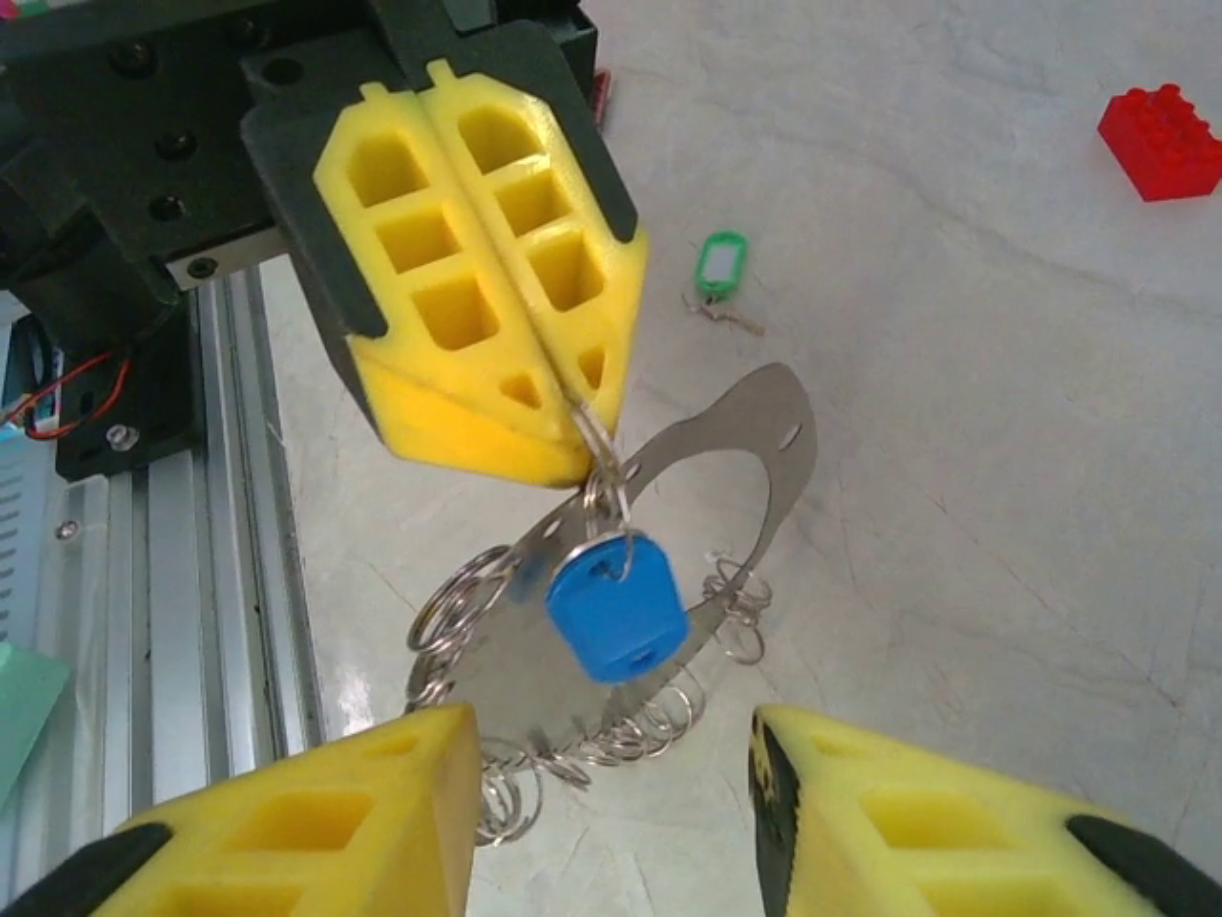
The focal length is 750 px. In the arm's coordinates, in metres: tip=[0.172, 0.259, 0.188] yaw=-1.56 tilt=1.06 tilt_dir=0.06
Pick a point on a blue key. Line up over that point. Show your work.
Blue key: at (617, 604)
Going straight down, the gripper lands at: (662, 886)
Error right in the picture: about -0.001 m
Error up in the picture: about 0.026 m
Picture right, in the arm's axes = (cos(yaw), sin(yaw)) = (cos(-1.56), sin(-1.56)) = (0.011, -1.000)
Picture up, in the arm's axes = (-sin(yaw), cos(yaw)) = (1.000, 0.011)
Move = error right * picture right + error up * picture up = -0.001 * (0.011, -1.000) + 0.026 * (1.000, 0.011) = (0.026, 0.001) m
New position = tip + move = (0.172, 0.259) + (0.026, 0.001) = (0.198, 0.260) m
Distance to move = sqrt(0.026^2 + 0.001^2) = 0.026 m
Already lined up (within 0.02 m)? 0.026 >= 0.02, so no
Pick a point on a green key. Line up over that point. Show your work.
Green key: at (720, 264)
Going straight down, the gripper lands at: (662, 886)
Error right in the picture: about 0.043 m
Error up in the picture: about 0.277 m
Picture right, in the arm's axes = (cos(yaw), sin(yaw)) = (cos(-1.56), sin(-1.56)) = (0.011, -1.000)
Picture up, in the arm's axes = (-sin(yaw), cos(yaw)) = (1.000, 0.011)
Move = error right * picture right + error up * picture up = 0.043 * (0.011, -1.000) + 0.277 * (1.000, 0.011) = (0.277, -0.040) m
New position = tip + move = (0.172, 0.259) + (0.277, -0.040) = (0.449, 0.219) m
Distance to move = sqrt(0.277^2 + (-0.040)^2) = 0.280 m
Already lined up (within 0.02 m)? 0.280 >= 0.02, so no
